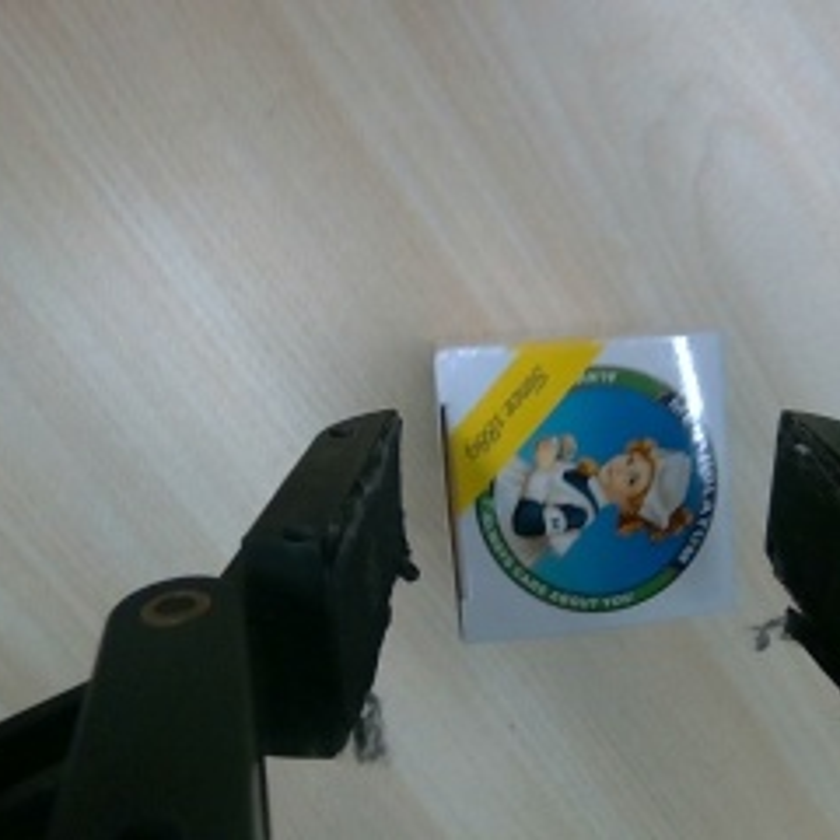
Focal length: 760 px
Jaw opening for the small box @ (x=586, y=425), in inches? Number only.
1.7

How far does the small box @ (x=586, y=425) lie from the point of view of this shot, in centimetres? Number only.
11.4

